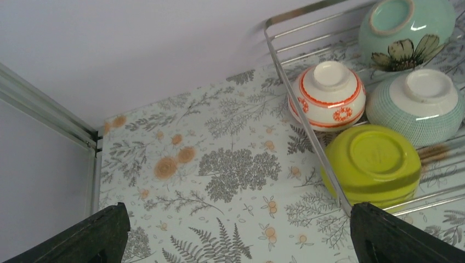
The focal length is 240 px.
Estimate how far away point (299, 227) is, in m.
0.31
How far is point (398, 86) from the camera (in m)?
0.30
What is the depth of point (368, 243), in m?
0.08
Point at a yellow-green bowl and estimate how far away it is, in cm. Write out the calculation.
Location: (373, 158)
Endpoints: (359, 126), (395, 204)
Size in the image = sqrt((395 - 359)^2 + (204 - 126)^2) = 86 px
True size: about 9.5 cm
Depth = focal length * true size / size in the image = 240 * 9.5 / 86 = 26.5 cm
